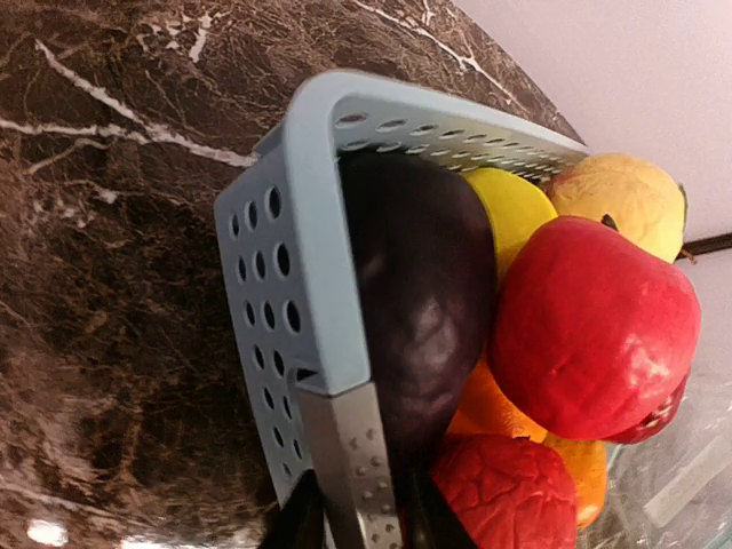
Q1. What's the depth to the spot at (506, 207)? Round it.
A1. 14 cm

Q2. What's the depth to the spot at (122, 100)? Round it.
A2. 15 cm

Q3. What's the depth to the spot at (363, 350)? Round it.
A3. 8 cm

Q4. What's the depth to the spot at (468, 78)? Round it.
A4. 33 cm

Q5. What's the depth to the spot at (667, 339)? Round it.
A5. 8 cm

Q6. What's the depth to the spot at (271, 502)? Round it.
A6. 17 cm

